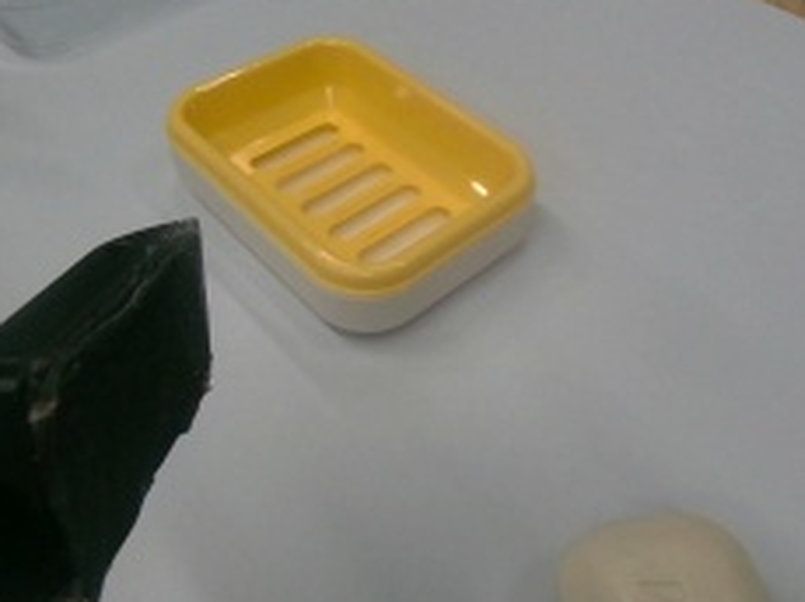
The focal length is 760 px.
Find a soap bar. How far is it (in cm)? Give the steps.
Pixel: (663, 586)
Edges: (558, 579), (761, 579)
Span in pixels = 761 - 558 = 203 px
Actual span: about 4.9 cm
Depth = focal length * actual span / span in pixels = 760 * 4.9 / 203 = 18.3 cm
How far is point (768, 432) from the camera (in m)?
0.24
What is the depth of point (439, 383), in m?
0.25
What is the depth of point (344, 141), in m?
0.32
